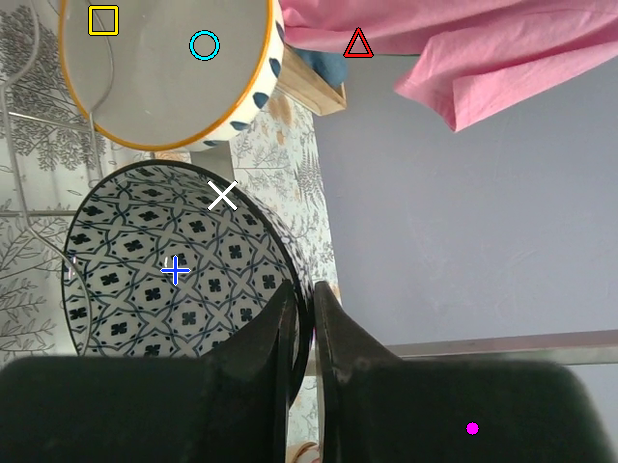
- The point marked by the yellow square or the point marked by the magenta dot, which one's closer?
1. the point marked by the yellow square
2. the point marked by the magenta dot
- 2.
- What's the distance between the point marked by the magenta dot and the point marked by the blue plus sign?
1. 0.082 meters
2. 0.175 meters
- 2.
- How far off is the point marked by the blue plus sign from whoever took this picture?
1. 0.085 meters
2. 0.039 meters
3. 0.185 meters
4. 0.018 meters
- 3.
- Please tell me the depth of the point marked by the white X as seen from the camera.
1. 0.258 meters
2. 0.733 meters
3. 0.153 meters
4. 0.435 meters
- 3.
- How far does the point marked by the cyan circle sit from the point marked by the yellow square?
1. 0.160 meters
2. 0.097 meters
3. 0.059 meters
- 3.
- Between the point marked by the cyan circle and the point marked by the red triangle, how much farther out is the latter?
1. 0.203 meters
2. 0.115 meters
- 1.
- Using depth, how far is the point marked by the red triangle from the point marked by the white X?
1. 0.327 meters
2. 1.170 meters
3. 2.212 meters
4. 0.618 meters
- 1.
